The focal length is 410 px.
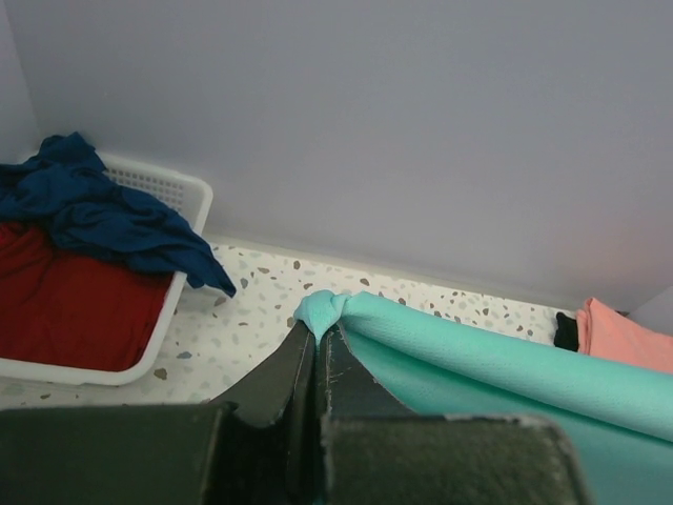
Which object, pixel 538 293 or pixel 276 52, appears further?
pixel 538 293

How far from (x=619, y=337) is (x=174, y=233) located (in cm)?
80.8

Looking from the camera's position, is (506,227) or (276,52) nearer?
(276,52)

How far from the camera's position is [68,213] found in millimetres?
544

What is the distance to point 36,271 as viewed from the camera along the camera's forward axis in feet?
1.762

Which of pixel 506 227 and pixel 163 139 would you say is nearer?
pixel 163 139

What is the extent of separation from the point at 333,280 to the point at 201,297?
0.753 feet

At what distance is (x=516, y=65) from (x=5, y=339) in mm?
708

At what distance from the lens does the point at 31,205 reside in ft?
1.685

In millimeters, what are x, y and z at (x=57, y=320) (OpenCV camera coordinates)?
(-360, 81, 511)

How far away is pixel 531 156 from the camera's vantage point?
622 millimetres

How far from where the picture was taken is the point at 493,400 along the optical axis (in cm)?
14.6

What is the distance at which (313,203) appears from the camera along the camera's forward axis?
27.51 inches

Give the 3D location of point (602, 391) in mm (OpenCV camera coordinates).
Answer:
(93, 49, 146)

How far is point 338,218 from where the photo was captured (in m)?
0.724

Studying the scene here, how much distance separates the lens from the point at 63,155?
0.587 m

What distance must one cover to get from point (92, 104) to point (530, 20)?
0.586 metres
